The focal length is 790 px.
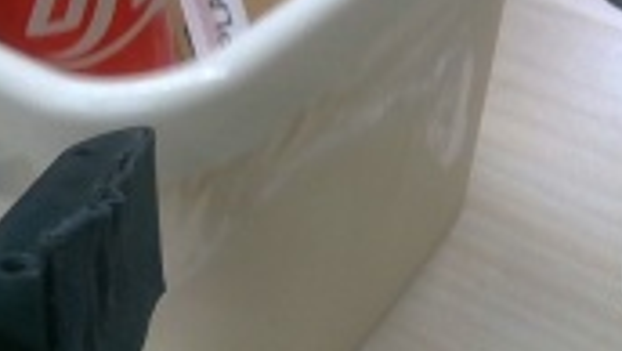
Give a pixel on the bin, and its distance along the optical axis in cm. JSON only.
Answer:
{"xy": [338, 175], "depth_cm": 18.4}

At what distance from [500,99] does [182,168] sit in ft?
0.738

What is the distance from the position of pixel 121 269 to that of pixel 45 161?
58 mm

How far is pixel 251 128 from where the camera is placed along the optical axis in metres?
0.133

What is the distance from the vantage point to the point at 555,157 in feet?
1.006

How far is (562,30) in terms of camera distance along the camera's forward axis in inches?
13.96

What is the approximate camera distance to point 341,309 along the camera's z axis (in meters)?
0.230

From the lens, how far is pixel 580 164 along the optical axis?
30.4 cm

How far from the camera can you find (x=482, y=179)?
30.2cm

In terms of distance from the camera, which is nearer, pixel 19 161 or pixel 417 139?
pixel 19 161

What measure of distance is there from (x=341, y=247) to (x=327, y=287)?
0.50 inches

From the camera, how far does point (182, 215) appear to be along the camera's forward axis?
0.463 ft

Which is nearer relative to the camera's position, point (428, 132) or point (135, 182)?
point (135, 182)

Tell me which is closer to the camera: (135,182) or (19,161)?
(135,182)

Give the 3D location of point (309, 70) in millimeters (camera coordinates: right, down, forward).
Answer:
(0, -19, 138)

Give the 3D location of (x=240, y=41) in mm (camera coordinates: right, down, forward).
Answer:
(-12, -22, 129)

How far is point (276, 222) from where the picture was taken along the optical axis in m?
0.170

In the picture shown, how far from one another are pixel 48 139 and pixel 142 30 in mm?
85
